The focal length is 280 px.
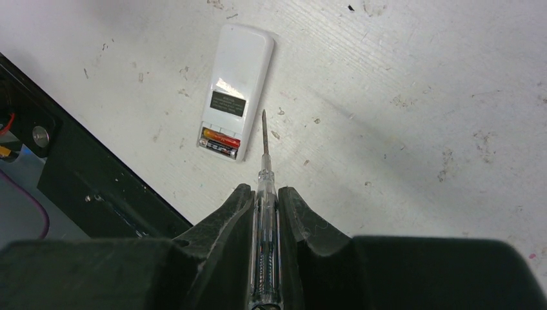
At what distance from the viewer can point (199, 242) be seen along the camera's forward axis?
7.1cm

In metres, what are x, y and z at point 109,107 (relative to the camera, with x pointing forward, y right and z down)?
(0.348, -0.203, -0.059)

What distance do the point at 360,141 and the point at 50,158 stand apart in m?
0.421

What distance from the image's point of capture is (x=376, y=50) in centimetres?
24.5

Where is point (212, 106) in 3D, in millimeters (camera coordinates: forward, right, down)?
(284, -60, -48)

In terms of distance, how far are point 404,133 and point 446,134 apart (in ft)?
0.109

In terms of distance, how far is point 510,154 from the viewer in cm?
23.0

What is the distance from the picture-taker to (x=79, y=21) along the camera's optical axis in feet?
1.101

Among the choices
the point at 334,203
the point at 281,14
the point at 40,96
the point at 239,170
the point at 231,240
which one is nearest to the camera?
the point at 231,240

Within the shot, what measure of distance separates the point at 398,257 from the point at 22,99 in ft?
1.659

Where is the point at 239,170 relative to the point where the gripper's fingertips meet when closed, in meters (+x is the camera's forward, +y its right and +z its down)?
(0.161, -0.032, 0.000)

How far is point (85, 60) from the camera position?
34.5cm

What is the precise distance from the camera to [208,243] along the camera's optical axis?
7.1 cm

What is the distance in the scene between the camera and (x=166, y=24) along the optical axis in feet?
0.989

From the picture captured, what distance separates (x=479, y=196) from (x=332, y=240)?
0.790ft

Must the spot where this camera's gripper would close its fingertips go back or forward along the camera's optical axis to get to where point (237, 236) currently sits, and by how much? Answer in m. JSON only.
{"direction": "back", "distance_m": 0.073}

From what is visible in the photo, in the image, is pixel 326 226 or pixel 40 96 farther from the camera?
pixel 40 96

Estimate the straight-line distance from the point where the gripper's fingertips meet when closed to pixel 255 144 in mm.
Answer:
153

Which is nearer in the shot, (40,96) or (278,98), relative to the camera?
(278,98)

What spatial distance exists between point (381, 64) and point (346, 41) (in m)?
0.038

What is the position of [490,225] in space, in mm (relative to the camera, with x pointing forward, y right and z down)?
(246, 195, 63)

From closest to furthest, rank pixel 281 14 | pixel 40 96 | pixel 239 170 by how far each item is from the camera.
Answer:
pixel 281 14 < pixel 239 170 < pixel 40 96

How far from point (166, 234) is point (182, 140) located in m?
0.129

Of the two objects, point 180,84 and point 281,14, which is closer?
point 281,14

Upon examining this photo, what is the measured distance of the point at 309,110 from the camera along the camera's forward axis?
0.899 feet

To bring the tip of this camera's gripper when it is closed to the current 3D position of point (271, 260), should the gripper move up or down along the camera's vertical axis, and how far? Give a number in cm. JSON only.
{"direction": "down", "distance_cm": 2.0}

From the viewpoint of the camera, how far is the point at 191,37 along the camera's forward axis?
295 millimetres
